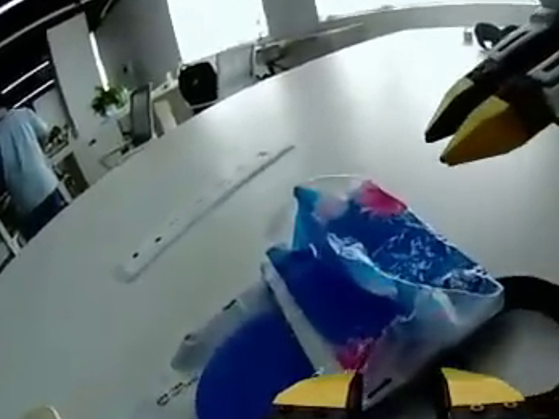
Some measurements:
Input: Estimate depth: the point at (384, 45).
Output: Around 46.2 inches.
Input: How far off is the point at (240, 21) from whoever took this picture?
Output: Around 124.6 inches.
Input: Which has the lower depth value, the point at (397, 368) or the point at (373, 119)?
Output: The point at (397, 368).
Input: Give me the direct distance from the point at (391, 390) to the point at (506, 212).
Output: Around 7.2 inches.
